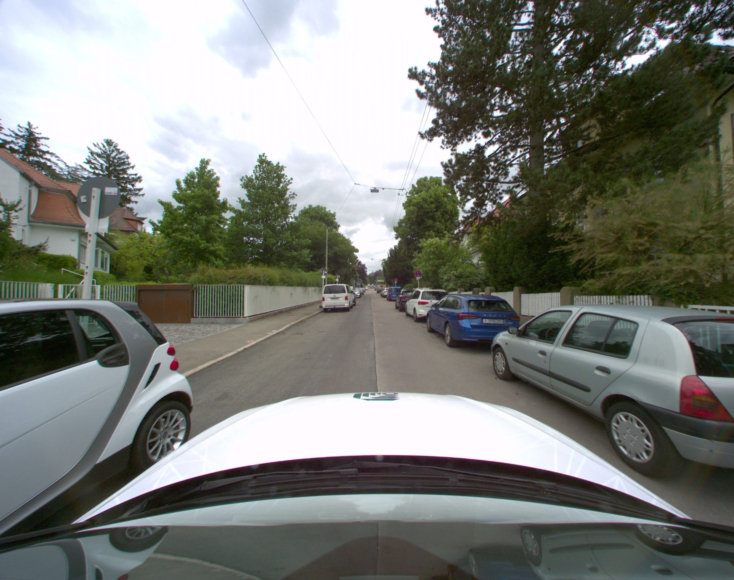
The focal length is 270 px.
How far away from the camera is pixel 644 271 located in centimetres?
579

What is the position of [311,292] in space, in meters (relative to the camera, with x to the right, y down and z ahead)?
(-5.74, 0.36, 25.91)

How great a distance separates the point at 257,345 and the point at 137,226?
51.4 meters

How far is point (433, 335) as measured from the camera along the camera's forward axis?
9503 millimetres

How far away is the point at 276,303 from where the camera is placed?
1638 cm

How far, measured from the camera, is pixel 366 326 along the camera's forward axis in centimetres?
1146

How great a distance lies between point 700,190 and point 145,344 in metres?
9.21

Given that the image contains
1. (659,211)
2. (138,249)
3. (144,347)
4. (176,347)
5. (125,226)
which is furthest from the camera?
(125,226)

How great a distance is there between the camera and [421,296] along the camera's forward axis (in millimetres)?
13273

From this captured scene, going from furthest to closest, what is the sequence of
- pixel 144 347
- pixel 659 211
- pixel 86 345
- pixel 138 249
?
pixel 138 249 → pixel 659 211 → pixel 144 347 → pixel 86 345

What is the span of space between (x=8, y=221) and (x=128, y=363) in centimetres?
1987

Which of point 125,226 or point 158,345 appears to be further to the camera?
point 125,226

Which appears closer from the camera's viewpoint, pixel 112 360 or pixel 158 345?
pixel 112 360

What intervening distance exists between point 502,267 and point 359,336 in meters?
6.88

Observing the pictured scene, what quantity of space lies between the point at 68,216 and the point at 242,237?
11.0 m

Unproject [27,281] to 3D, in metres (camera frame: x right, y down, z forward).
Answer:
(-13.42, -0.25, 10.68)

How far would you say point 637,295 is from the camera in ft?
20.6

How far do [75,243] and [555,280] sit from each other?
28.7 metres

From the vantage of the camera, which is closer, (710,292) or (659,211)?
(710,292)

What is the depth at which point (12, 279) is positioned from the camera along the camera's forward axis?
10409 millimetres

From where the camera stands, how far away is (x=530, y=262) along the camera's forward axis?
10.2m

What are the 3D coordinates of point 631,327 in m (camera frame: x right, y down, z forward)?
(2.51, 0.37, 2.65)

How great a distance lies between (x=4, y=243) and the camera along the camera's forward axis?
10.4 metres
